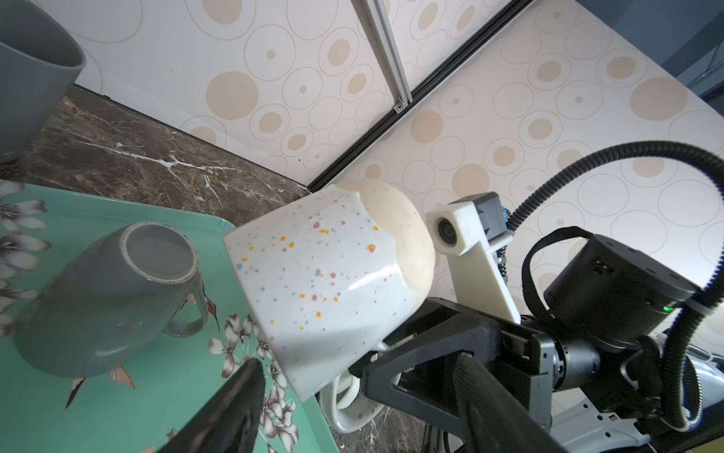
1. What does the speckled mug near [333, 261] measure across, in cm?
Maybe 8.6cm.
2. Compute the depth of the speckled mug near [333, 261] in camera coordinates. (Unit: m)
It's 0.108m away.
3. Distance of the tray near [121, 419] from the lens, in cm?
I'd estimate 19.4cm.
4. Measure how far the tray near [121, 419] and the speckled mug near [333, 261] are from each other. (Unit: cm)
Around 22.8cm.
